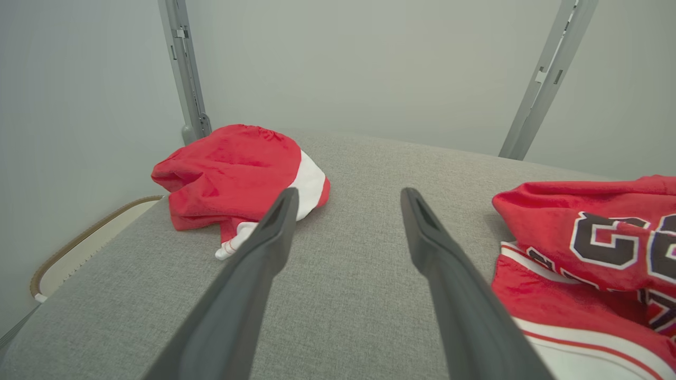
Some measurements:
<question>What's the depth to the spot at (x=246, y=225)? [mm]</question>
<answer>Somewhere near 239 millimeters.</answer>
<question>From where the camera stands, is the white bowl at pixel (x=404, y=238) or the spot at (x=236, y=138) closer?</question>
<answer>No white bowl in view, so I can't say.</answer>
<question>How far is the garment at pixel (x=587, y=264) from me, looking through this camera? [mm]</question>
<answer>Depth: 196 millimeters.</answer>
